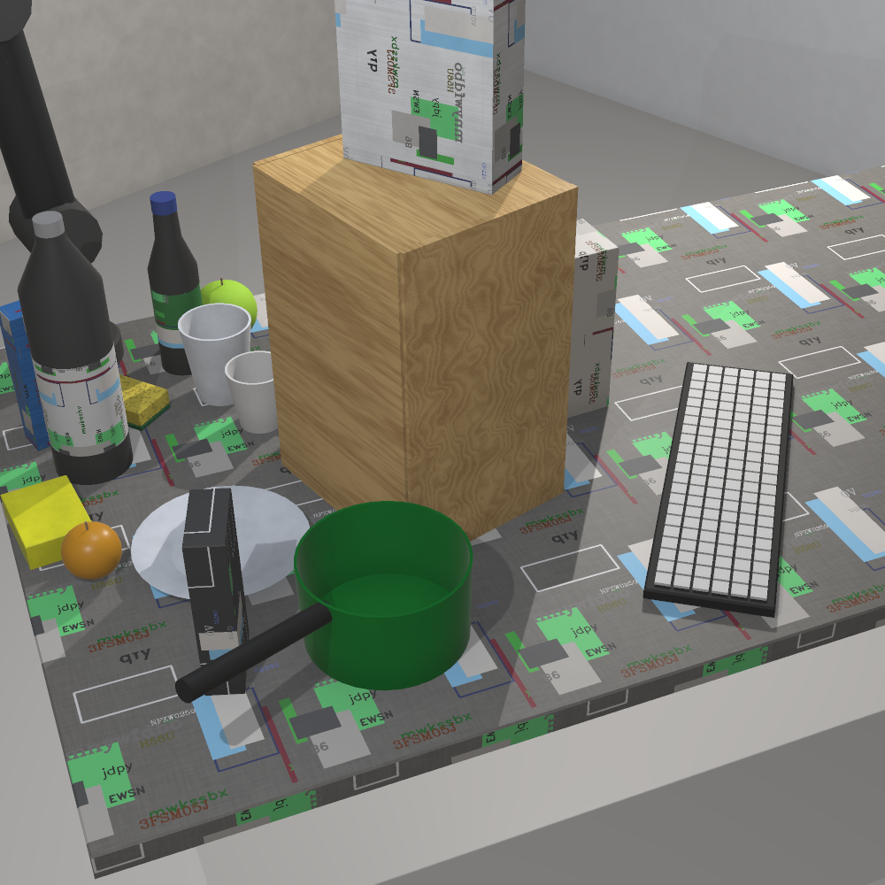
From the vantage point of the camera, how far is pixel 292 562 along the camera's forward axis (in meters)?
1.467

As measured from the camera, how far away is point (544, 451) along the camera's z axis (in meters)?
1.524

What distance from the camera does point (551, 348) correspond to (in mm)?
1451

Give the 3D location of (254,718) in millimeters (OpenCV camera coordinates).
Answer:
(-173, 254, 1312)

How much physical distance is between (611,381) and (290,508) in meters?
0.457

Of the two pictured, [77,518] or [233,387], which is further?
[233,387]

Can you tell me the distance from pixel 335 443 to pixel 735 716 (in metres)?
1.313

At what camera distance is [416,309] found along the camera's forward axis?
1301 millimetres

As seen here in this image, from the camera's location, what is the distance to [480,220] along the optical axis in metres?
1.308

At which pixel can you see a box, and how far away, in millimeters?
(215,580), 1253 millimeters

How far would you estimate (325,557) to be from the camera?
141.9 centimetres

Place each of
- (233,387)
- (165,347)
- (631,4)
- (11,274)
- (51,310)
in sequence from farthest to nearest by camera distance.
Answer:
(631,4) → (11,274) → (165,347) → (233,387) → (51,310)

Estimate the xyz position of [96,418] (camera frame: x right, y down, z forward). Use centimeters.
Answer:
(-37.8, -2.7, 155.6)

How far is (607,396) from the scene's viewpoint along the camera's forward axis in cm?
170.6

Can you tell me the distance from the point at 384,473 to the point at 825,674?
146.2cm

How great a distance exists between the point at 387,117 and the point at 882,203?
3.468 ft

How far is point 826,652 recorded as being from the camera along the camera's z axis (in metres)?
2.667

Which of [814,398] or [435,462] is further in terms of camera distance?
[814,398]
